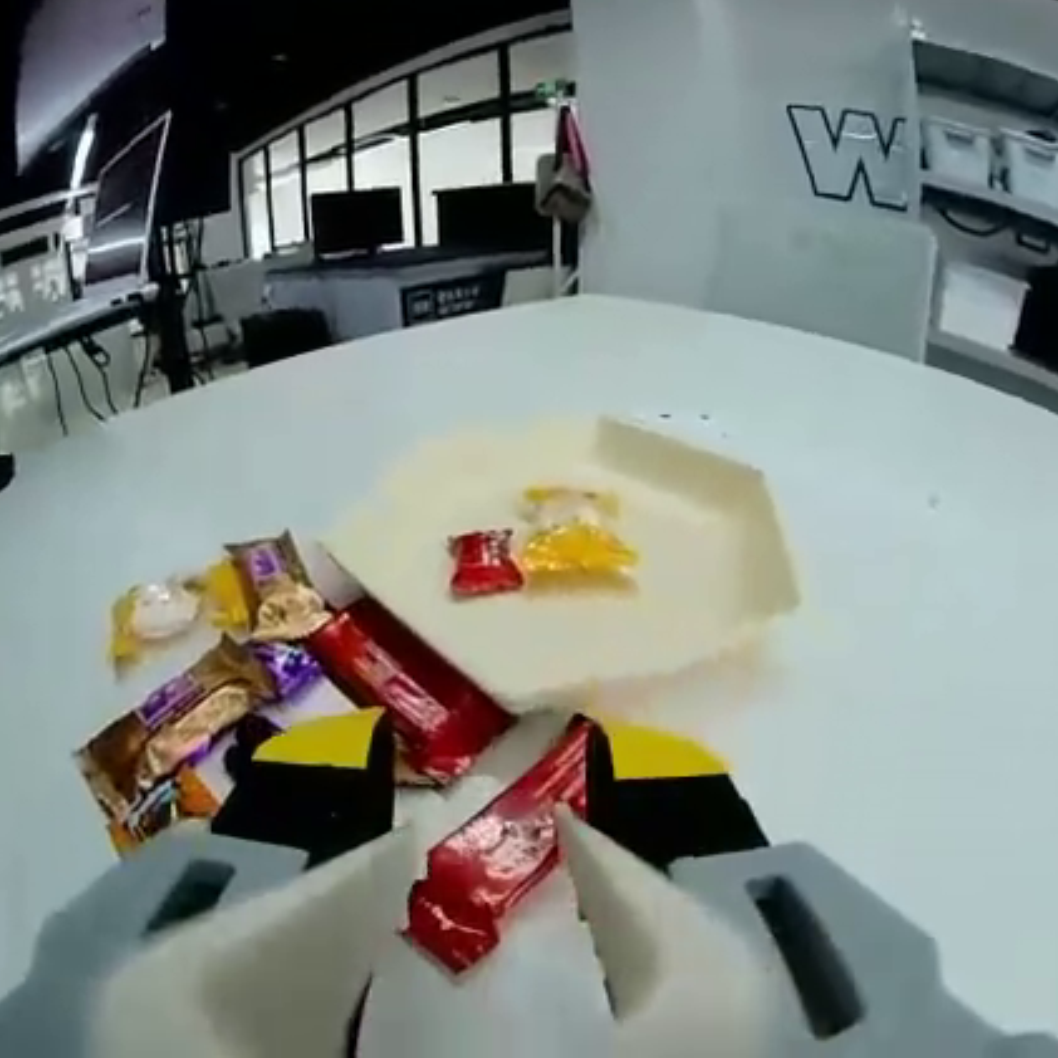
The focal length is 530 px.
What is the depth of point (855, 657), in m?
0.18
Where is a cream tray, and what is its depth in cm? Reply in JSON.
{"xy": [714, 544], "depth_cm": 24.9}
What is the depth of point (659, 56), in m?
1.78
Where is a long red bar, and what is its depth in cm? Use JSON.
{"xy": [403, 682], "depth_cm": 17.2}
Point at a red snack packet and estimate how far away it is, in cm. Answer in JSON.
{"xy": [496, 848], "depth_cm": 11.6}
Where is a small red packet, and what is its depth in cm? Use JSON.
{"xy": [488, 561], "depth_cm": 23.0}
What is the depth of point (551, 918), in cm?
10.7
